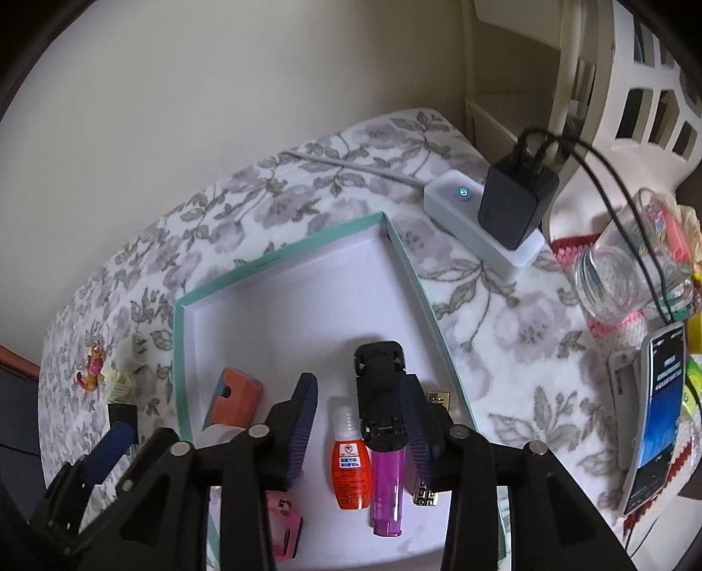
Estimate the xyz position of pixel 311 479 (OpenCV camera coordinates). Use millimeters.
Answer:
(-34, 130, 176)

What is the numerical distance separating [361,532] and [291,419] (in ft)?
0.487

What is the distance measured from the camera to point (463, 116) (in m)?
0.360

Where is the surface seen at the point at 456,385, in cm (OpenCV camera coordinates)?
(6.6, 5.0, 16.6)

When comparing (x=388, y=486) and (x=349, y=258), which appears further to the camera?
(x=349, y=258)

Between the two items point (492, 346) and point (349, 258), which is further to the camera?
point (349, 258)

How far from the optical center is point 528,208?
137mm

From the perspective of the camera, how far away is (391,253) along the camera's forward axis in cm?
23.5

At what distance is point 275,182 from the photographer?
12.41 inches

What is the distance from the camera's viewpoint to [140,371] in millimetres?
256

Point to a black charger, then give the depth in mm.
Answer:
(518,202), 141 mm

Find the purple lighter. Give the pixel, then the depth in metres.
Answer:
(388,488), 0.154 metres

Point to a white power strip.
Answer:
[474,226]

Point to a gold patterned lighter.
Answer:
(426, 496)

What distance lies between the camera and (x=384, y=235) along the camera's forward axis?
0.242 meters

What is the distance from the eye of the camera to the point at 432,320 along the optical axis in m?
0.185

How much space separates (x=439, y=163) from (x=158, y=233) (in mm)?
438

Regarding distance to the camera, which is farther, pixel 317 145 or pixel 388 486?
pixel 317 145

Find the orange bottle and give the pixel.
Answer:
(351, 466)

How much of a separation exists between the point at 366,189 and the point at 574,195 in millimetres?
219

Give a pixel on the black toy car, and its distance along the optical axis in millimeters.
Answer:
(380, 387), 168 millimeters

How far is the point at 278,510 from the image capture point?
148 mm

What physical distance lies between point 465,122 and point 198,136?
0.444 meters
